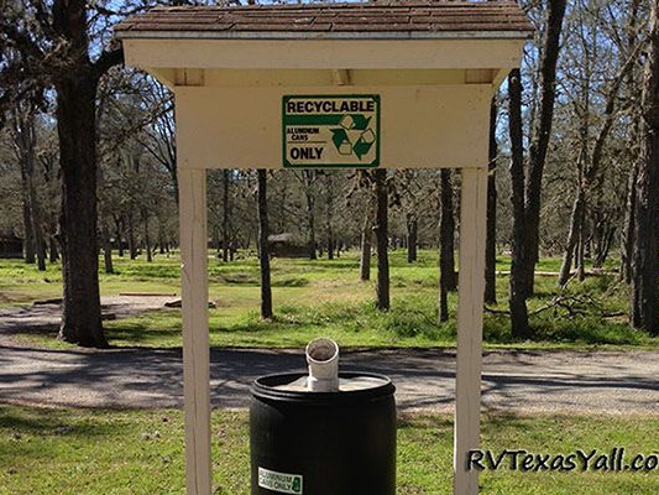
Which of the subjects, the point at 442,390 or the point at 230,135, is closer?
the point at 230,135

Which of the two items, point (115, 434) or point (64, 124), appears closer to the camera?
point (115, 434)

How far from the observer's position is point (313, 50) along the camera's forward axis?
3.35 m

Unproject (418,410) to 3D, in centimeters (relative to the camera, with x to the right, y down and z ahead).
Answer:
(96, 176, 729)

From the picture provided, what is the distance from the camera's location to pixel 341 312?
709 inches

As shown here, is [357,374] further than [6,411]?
No

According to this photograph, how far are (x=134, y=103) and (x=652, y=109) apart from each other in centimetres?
2114

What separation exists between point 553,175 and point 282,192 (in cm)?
2484

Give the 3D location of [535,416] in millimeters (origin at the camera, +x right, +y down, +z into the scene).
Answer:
(2136, 1746, 6959)

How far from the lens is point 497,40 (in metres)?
3.29

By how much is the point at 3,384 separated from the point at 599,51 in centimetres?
2452

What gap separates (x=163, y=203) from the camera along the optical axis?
1723 inches

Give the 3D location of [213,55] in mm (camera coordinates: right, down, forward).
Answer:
(-583, -965, 3384)

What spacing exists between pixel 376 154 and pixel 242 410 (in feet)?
14.7

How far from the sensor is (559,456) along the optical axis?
565cm

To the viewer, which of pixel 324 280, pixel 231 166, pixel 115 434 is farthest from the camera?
pixel 324 280

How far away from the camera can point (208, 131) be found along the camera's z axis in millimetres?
3685

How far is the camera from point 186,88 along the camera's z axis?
3.68m

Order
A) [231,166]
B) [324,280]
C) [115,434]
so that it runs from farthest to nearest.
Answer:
[324,280], [115,434], [231,166]

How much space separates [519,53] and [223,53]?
147cm

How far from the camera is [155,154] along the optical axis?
136ft

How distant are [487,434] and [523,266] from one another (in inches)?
304

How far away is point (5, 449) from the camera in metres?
5.83
